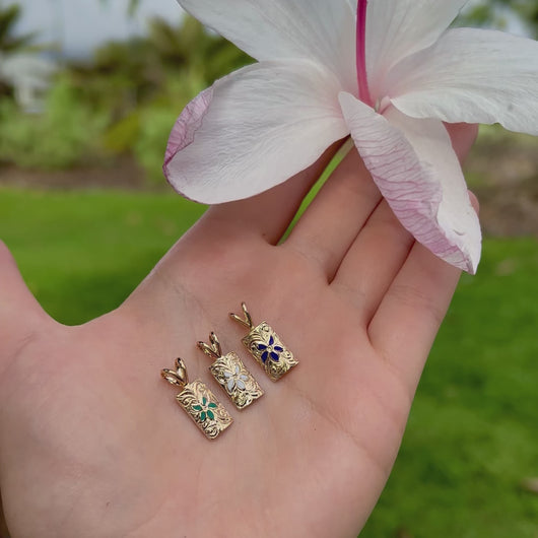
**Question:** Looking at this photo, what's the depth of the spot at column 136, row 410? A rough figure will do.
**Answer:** 225 millimetres.

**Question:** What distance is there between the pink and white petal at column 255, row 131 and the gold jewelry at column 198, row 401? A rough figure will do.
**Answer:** 65 millimetres.

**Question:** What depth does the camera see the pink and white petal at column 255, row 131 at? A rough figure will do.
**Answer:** 212 millimetres.

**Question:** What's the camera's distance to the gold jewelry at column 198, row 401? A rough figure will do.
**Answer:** 226 millimetres.

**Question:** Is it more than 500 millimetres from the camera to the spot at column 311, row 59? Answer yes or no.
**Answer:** No.

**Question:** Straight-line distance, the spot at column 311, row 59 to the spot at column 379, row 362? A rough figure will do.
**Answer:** 75 millimetres.

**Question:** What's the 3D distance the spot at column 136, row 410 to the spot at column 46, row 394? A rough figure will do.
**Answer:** 21 millimetres.

